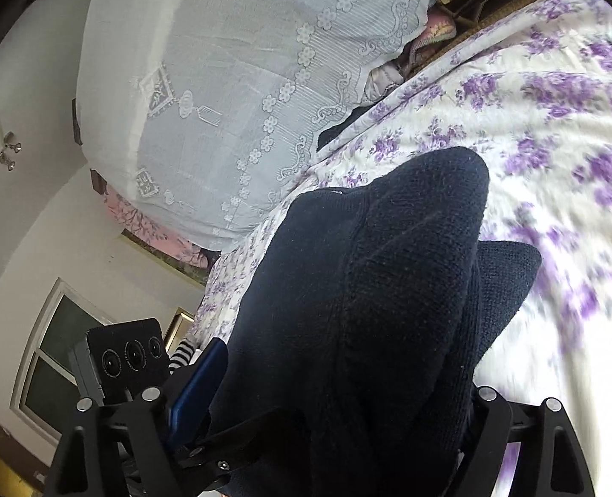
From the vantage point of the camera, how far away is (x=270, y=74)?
0.528 m

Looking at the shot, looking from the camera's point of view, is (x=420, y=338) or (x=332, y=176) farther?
(x=332, y=176)

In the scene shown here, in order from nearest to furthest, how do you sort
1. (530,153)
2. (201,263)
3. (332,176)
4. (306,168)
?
(530,153), (332,176), (306,168), (201,263)

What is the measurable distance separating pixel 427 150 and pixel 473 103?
3.01 inches

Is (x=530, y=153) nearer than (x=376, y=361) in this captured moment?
No

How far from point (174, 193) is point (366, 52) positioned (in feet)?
2.861

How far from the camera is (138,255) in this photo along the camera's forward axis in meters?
1.684

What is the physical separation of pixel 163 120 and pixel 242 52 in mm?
376

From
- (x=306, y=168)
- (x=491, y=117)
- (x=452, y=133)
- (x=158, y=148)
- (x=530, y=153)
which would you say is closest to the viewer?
(x=530, y=153)

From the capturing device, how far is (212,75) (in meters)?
0.557

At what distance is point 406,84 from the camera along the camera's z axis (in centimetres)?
29.2

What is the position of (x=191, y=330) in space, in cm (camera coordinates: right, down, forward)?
(-53.1, 36.8, 108.7)

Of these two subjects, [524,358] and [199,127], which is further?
[199,127]

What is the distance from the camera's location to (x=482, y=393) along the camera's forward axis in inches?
2.53

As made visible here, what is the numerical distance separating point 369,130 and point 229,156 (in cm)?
52.8

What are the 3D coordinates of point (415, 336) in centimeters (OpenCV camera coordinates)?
(3.4, 2.7, 7.3)

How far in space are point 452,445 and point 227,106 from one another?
0.778m

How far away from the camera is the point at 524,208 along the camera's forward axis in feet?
0.379

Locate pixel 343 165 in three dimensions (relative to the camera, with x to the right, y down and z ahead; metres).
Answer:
(0.063, -0.142, 0.431)

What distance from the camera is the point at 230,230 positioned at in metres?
1.055

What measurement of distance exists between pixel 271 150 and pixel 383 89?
0.361m

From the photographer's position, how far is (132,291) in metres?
1.586

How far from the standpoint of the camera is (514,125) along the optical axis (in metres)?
0.147
